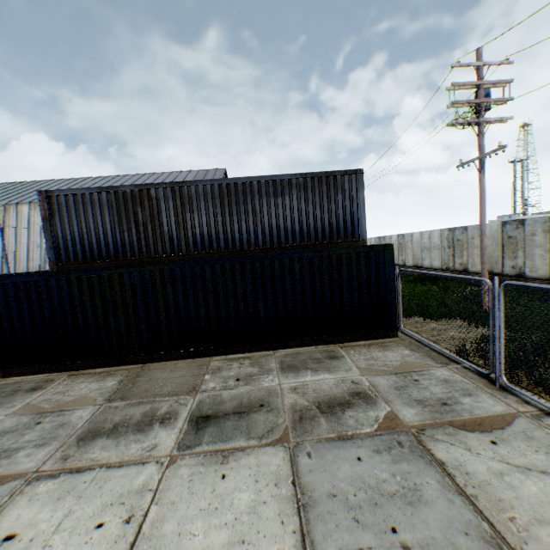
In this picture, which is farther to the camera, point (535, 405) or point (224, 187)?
point (224, 187)

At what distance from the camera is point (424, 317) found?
35.7ft

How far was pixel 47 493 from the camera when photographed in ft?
12.6

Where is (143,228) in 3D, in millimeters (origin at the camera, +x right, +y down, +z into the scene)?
(-5033, -1787, 10492)

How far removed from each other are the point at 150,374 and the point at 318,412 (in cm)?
486

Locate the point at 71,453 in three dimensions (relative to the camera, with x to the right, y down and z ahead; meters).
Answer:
(-3.41, 2.99, 4.62)

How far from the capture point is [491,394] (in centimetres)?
528

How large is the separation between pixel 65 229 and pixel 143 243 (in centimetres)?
286

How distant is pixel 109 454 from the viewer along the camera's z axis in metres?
4.52

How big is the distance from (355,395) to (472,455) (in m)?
2.09

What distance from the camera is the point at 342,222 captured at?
10.9 metres

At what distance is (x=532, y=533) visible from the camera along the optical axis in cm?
282

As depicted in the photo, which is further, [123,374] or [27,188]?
[27,188]

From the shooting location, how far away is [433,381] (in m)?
5.96

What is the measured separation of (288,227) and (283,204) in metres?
0.92

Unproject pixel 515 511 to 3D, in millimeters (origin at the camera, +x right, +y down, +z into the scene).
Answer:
(2665, 2627, 3051)

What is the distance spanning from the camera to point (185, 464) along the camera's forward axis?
13.6ft

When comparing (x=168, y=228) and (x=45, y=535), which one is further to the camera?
(x=168, y=228)

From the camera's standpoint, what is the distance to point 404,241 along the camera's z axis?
80.3ft

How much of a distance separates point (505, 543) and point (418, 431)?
1696 millimetres

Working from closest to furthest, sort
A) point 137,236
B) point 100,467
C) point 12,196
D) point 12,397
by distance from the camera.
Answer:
point 100,467, point 12,397, point 137,236, point 12,196

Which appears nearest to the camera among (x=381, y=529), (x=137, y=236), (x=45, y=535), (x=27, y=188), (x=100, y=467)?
(x=381, y=529)

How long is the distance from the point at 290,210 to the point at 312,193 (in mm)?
1112
